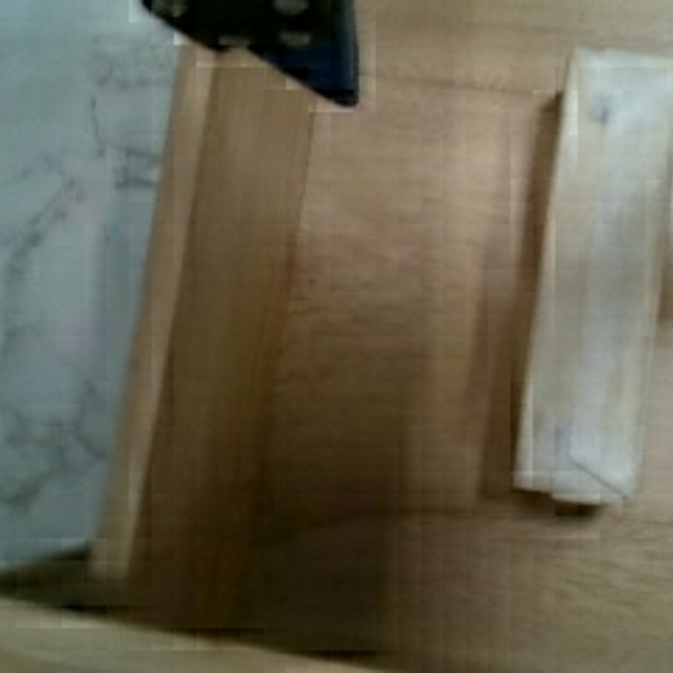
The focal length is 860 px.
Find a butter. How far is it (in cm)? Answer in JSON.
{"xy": [604, 273], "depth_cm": 22.4}
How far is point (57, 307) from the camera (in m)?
0.307
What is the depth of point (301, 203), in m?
0.268
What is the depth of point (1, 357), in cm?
30.8
